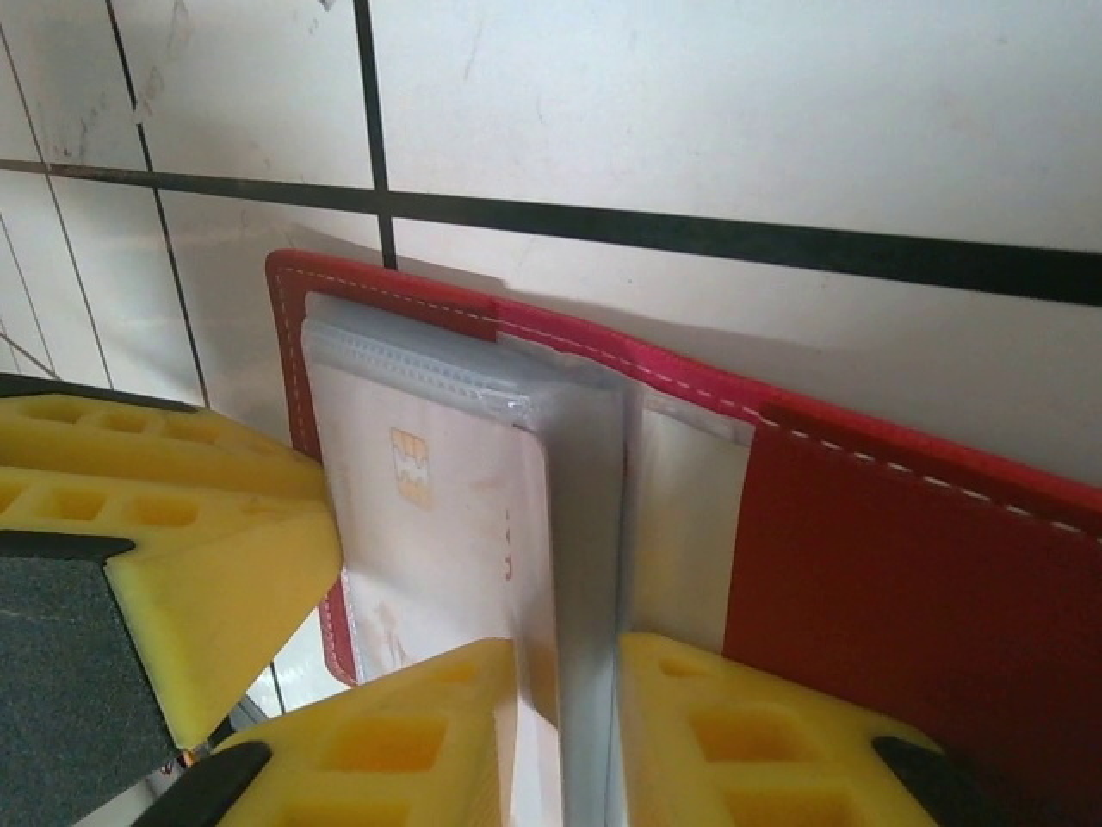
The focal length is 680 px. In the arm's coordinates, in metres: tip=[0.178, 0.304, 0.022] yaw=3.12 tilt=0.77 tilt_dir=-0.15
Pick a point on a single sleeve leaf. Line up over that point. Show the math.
Single sleeve leaf: pixel (586, 500)
Spot straight below the gripper: (565, 672)
Gap right in the picture ≈ 0.001 m
Gap up in the picture ≈ 0.026 m
Picture right, in the arm's axes = (cos(yaw), sin(yaw)) = (cos(3.12), sin(3.12)) = (-1.000, 0.022)
Picture up, in the arm's axes = (-sin(yaw), cos(yaw)) = (-0.022, -1.000)
Move = gap right × picture right + gap up × picture up = 0.001 × (-1.000, 0.022) + 0.026 × (-0.022, -1.000) = (-0.002, -0.026) m
New position = tip + move = (0.178, 0.304) + (-0.002, -0.026) = (0.176, 0.278) m
Length of the move = √((-0.002)² + (-0.026)²) = 0.026 m
Lined up to begin with (within 0.02 m)? 0.026 ≥ 0.02, so no
